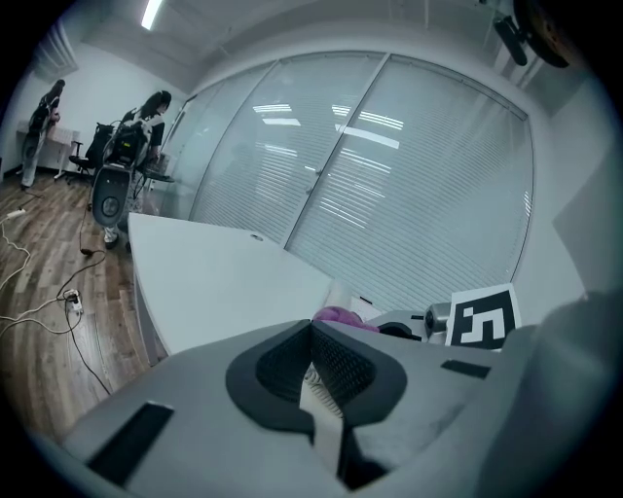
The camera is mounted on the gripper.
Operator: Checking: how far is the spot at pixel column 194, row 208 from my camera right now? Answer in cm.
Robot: 114.4 cm
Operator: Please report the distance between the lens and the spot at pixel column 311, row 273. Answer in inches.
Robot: 23.0 in
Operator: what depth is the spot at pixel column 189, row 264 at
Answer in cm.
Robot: 25.8 cm
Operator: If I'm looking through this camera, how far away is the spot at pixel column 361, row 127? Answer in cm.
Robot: 62.2 cm
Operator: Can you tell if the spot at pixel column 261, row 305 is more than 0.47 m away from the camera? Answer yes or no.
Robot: no
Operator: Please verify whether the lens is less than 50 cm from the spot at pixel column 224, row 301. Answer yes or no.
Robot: yes
